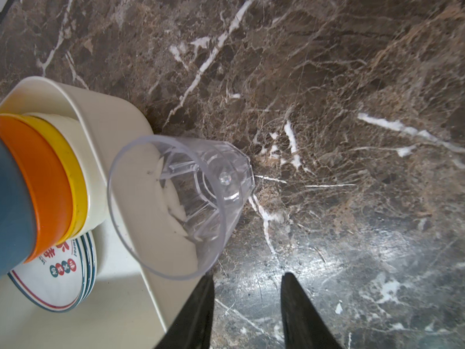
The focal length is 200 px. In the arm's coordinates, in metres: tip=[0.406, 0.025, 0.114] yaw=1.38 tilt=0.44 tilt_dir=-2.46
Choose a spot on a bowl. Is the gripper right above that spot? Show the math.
Bowl: pixel (16, 227)
Going straight down, the gripper lands at: (281, 210)
Offset right in the picture: about -0.152 m
Offset up in the picture: about 0.012 m (measured in the arm's xy plane; from this camera angle, the point appears below the landing spot)
Picture right, in the arm's axes = (cos(yaw), sin(yaw)) = (cos(1.38), sin(1.38)) = (0.190, 0.982)
Picture up, in the arm's axes = (-sin(yaw), cos(yaw)) = (-0.982, 0.190)
Move = offset right * picture right + offset up * picture up = -0.152 * (0.190, 0.982) + 0.012 * (-0.982, 0.190) = (-0.041, -0.147) m
Goal = tip + move = (0.406, 0.025) + (-0.041, -0.147) = (0.365, -0.122) m
Length of the move = sqrt((-0.041)^2 + (-0.147)^2) = 0.153 m
Lined up (within 0.02 m)? 0.153 >= 0.02, so no
